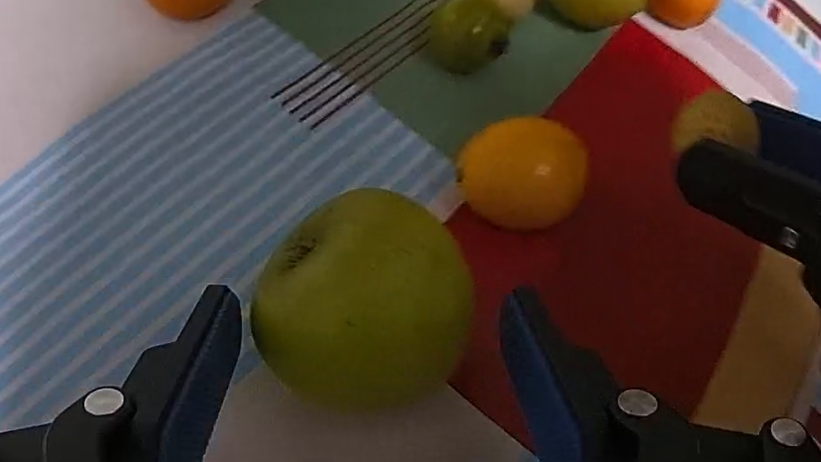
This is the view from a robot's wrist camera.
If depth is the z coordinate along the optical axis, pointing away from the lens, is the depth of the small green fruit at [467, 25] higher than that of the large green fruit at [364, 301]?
yes

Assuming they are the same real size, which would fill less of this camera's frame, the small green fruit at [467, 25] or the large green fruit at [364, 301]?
the small green fruit

